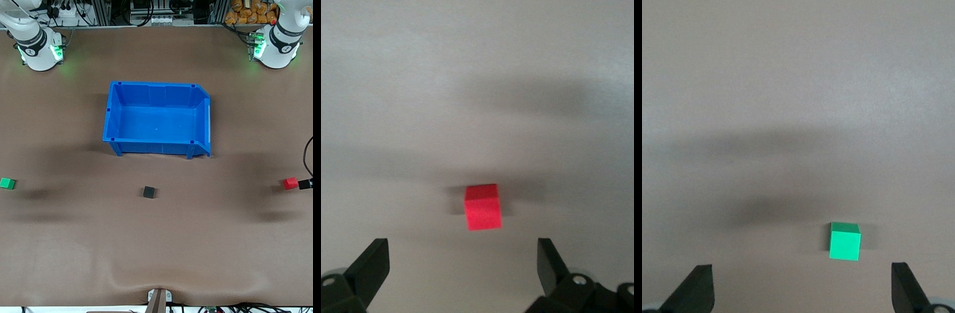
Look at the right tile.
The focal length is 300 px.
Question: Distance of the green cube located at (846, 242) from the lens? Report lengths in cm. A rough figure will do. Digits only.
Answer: 37

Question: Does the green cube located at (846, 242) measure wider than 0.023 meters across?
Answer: Yes

